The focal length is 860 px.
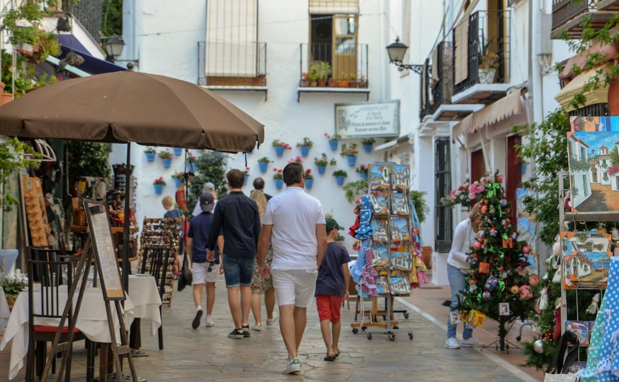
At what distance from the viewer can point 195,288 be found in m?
11.4

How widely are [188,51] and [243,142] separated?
17810 mm

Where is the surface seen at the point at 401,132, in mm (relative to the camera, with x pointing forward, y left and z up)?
(23453, -2504, 1595)

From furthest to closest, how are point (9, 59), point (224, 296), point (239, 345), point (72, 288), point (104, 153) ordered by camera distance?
1. point (104, 153)
2. point (224, 296)
3. point (9, 59)
4. point (239, 345)
5. point (72, 288)

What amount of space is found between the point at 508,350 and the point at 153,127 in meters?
4.92

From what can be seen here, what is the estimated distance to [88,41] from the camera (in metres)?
17.1

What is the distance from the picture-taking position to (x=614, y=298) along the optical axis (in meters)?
4.36

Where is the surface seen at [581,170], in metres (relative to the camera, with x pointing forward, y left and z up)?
(5.57, -1.77, 0.13)

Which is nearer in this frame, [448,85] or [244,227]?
[244,227]

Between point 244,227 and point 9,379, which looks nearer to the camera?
point 9,379

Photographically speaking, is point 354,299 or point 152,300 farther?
point 354,299

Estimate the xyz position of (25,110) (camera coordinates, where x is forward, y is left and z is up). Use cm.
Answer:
(666, 221, 62)

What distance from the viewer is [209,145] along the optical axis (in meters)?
6.61

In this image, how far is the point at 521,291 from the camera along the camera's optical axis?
9148 mm

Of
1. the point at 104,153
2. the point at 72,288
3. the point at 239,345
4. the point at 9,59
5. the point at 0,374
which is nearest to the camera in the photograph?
the point at 72,288

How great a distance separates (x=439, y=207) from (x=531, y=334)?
821cm

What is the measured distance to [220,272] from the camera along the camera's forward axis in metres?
11.5

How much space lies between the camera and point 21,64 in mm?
11750

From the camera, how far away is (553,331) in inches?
260

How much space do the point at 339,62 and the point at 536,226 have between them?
1439 cm

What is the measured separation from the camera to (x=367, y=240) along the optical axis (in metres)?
10.6

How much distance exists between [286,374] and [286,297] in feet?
2.29

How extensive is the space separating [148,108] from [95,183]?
10406mm
